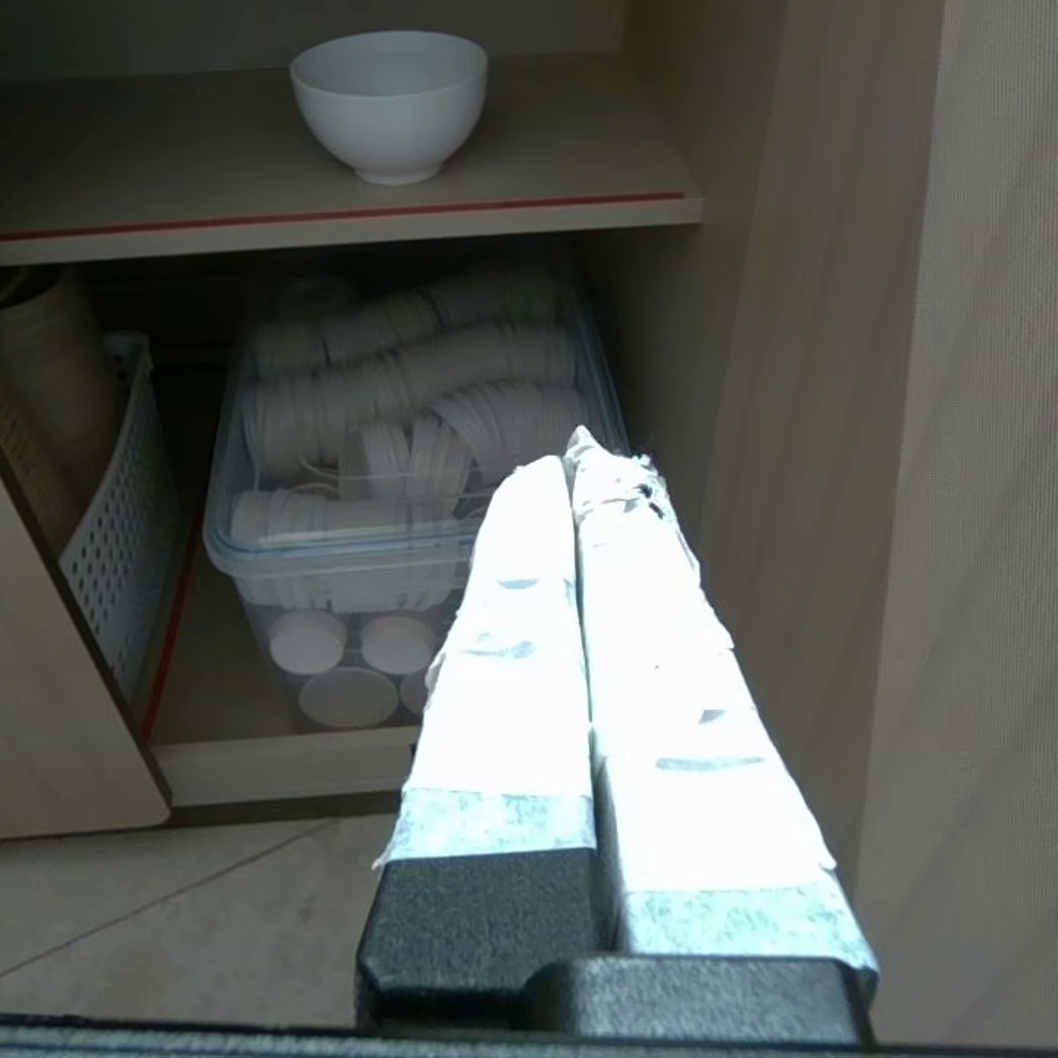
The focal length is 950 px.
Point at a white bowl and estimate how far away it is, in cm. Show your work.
Location: (354, 108)
Edge pixels: (300, 108), (481, 108)
Size in pixels = 481 − 300 = 181 px
Physical size ≈ 10.1 cm
Depth = focal length × physical size / size in pixels = 950 × 10.1 / 181 = 53.0 cm
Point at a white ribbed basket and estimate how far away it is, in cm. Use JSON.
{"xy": [119, 553], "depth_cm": 75.8}
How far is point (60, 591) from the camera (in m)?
0.56
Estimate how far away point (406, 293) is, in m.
0.87
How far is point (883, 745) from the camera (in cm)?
39.5
